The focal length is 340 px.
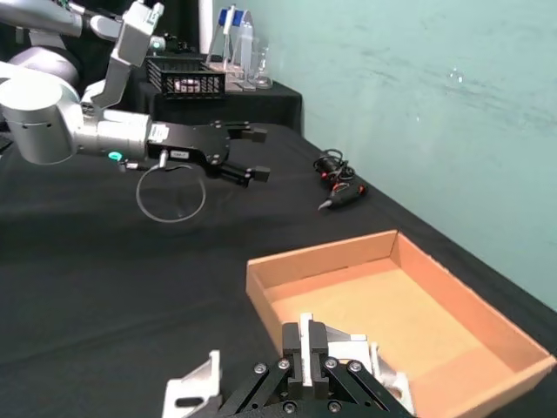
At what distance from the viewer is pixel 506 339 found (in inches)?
12.53

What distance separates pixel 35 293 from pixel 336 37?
112.1cm

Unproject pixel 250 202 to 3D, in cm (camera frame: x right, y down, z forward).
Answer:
(-4.4, -1.2, 54.3)

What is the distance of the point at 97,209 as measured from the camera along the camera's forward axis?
48.1cm

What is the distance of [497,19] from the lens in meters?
0.665

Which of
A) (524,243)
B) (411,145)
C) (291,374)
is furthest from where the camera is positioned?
(411,145)

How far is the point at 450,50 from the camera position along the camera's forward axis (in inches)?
30.11

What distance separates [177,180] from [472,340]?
1.533ft

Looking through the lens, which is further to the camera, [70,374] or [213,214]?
[213,214]

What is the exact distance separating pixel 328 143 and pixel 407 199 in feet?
1.379

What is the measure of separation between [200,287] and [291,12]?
4.412 feet

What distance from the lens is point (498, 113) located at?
686mm

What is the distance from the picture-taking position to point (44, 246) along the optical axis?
1.318 feet

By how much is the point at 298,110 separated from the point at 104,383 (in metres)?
1.268

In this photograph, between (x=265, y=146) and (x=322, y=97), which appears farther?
(x=322, y=97)

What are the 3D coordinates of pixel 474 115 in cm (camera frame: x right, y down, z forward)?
(42.4, -20.4, 73.3)

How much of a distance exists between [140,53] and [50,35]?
1.483 metres

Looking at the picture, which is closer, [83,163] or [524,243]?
[83,163]

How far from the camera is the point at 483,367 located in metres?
0.316

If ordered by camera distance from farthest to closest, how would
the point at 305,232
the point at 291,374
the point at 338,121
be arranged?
the point at 338,121 > the point at 305,232 > the point at 291,374

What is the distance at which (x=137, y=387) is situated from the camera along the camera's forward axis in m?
0.268

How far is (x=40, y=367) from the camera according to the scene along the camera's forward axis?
0.274 meters

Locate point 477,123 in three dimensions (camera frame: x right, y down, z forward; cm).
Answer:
(42.8, -18.6, 72.9)
